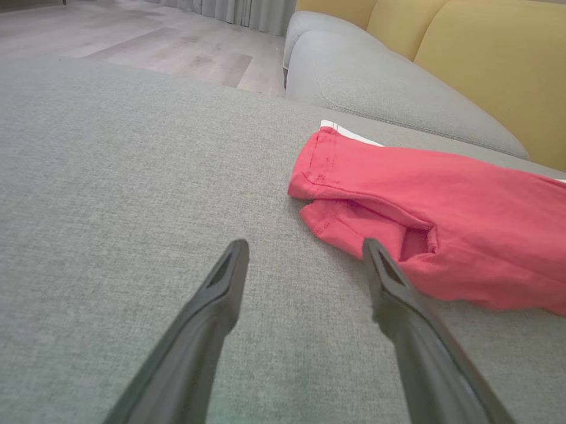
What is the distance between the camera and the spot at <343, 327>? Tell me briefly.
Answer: The camera is 5.5 inches from the spot at <343, 327>.
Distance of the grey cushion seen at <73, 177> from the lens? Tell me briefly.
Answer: Approximately 7.1 inches.
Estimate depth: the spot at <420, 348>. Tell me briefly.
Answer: 2.5 inches, roughly.
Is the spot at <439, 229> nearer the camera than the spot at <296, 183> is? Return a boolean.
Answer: true
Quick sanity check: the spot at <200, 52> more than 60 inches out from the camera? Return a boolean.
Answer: true
